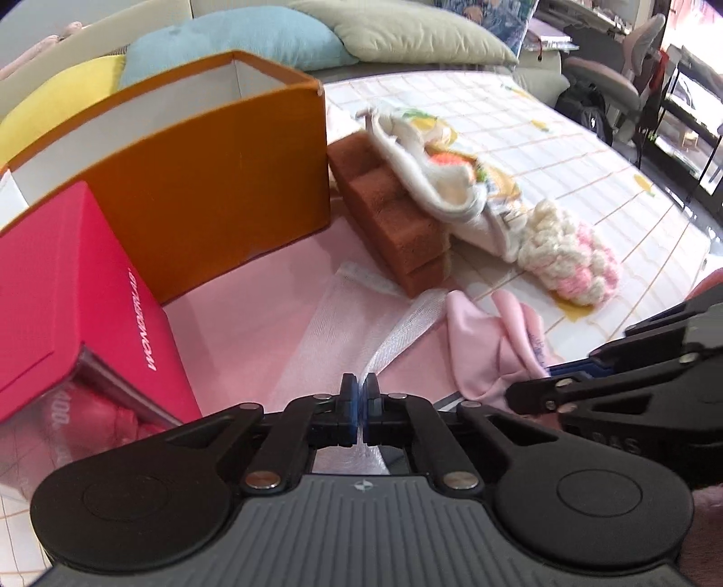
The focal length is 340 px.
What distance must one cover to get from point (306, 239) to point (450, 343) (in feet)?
0.432

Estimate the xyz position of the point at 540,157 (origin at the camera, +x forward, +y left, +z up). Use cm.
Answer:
(35.3, -22.3, 18.2)

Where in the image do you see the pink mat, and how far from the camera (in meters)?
(257,316), 0.211 meters

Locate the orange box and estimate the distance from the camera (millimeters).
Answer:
(216, 181), 173 millimeters

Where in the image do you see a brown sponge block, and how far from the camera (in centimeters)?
(388, 221), 17.4 centimeters

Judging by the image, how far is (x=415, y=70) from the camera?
1.837ft

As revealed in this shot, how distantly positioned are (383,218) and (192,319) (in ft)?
0.468

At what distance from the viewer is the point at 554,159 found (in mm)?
354

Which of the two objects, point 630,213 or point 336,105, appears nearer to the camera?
point 630,213

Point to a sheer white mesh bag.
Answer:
(344, 325)

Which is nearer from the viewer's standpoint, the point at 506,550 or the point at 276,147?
the point at 506,550

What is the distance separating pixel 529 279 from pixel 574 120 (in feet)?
2.737

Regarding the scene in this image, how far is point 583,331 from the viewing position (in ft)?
0.684

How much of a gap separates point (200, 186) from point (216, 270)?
0.070m

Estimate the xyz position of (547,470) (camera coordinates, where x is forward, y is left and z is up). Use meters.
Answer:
(0.056, -0.039, -0.035)

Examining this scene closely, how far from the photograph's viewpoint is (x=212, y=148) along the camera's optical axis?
15.7 centimetres

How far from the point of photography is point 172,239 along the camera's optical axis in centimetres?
18.0

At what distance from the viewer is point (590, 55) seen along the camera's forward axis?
1.185 meters

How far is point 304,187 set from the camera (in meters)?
0.215

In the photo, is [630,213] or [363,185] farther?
[630,213]

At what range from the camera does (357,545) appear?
4.4cm
